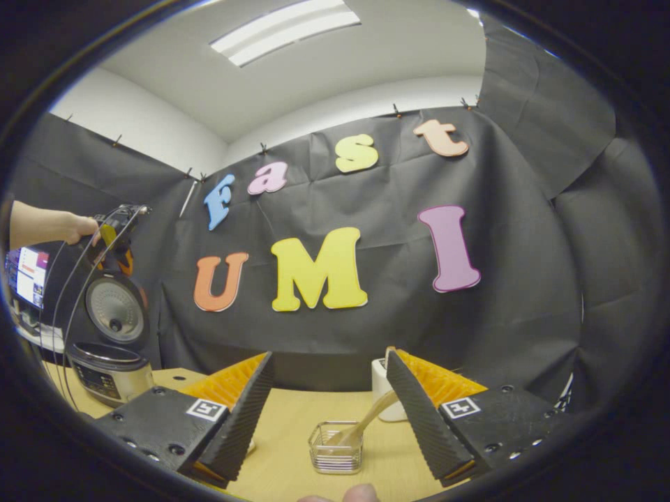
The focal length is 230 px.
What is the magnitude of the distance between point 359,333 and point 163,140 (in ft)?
7.71

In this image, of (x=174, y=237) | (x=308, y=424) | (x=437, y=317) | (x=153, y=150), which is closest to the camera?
(x=308, y=424)

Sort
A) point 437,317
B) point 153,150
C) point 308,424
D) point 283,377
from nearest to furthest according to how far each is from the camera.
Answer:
point 308,424
point 437,317
point 283,377
point 153,150

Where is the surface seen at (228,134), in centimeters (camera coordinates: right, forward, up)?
(-120.2, 214.2, 158.6)

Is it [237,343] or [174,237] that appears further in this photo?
[174,237]

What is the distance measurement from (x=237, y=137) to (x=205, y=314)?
2.39 m

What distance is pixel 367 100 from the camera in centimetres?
166.7

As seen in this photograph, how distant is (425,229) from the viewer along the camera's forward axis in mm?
691

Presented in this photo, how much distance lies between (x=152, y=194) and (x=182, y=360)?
107.9 cm

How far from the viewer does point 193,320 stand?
88.8 centimetres

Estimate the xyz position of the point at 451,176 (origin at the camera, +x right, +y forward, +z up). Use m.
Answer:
(0.420, 0.720, 0.315)

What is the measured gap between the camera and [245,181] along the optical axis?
1.14m

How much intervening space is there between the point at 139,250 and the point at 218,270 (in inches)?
20.48

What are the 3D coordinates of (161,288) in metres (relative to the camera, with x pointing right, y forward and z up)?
(-0.956, 0.981, -0.212)

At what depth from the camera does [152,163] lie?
102.4cm

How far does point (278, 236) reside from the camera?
904 millimetres

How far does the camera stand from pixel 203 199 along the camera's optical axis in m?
1.23

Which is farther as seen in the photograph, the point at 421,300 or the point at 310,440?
the point at 421,300

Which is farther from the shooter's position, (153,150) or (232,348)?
(153,150)

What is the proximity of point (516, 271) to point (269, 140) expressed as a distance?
2.18 meters

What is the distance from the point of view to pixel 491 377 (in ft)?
1.51

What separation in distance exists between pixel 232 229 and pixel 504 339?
120.1 centimetres

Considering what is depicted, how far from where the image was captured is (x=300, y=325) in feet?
2.38
